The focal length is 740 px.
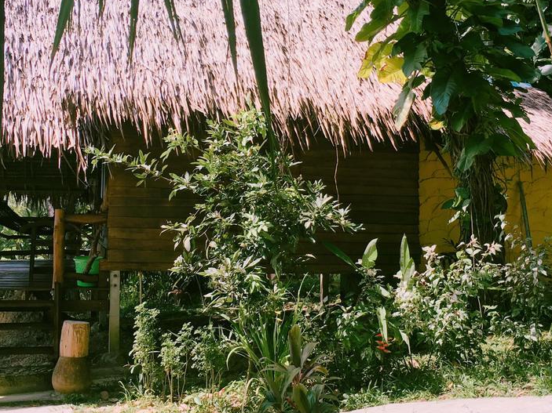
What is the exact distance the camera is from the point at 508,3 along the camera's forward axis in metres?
4.87

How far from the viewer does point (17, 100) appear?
5920mm

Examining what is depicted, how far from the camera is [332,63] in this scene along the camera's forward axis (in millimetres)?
6879

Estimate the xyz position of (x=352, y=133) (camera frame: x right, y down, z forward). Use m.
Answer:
(0.66, -0.64, 6.43)

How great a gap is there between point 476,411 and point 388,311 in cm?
116

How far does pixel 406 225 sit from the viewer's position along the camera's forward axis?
24.3ft

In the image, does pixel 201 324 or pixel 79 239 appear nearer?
pixel 201 324

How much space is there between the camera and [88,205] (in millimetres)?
9993

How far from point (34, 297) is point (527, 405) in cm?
622

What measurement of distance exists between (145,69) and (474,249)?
3083mm

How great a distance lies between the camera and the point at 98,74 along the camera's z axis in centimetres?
611

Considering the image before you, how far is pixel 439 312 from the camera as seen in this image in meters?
5.05

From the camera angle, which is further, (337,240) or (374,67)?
(337,240)

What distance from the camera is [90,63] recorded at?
620cm

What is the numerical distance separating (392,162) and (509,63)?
2893 mm

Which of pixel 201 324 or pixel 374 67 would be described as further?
pixel 201 324

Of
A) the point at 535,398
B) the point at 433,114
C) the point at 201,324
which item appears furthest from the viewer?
the point at 201,324

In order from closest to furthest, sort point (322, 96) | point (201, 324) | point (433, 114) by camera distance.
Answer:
point (433, 114) < point (322, 96) < point (201, 324)

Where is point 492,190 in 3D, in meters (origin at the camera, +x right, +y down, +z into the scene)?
(1.59, -0.12, 5.47)

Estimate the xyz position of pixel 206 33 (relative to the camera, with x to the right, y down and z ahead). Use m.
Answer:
(-0.65, -1.62, 6.83)

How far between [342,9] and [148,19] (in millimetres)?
2166

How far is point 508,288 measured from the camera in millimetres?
5323

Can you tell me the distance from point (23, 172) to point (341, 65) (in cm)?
345
